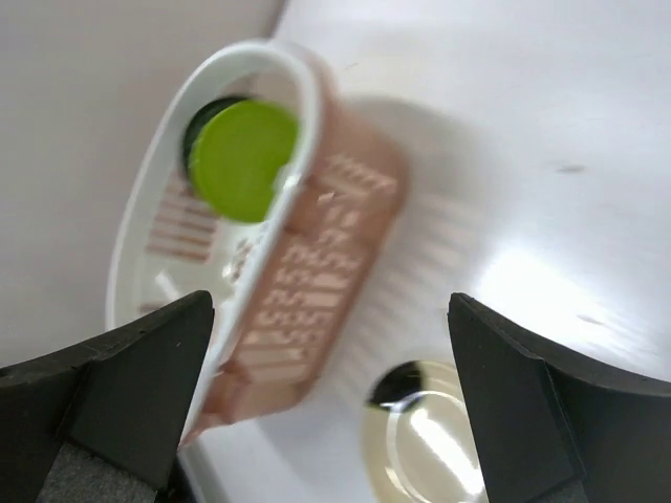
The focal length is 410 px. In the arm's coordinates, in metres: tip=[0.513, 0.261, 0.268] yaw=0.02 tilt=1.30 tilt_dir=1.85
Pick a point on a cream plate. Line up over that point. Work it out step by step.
Cream plate: at (420, 456)
Spot straight below the gripper: (551, 347)
Gap right in the picture ~ -0.128 m
Gap up in the picture ~ -0.090 m
Picture right, in the arm's axes = (cos(yaw), sin(yaw)) = (cos(0.02), sin(0.02)) = (1.000, 0.020)
Picture up, in the arm's axes = (-sin(yaw), cos(yaw)) = (-0.020, 1.000)
Move = gap right * picture right + gap up * picture up = -0.128 * (1.000, 0.020) + (-0.090) * (-0.020, 1.000) = (-0.126, -0.093) m
Goal = tip + move = (0.513, 0.261) + (-0.126, -0.093) = (0.387, 0.168) m
Length of the move = sqrt((-0.126)**2 + (-0.093)**2) = 0.157 m
Lined up already (within 0.02 m)? 0.157 >= 0.02, so no
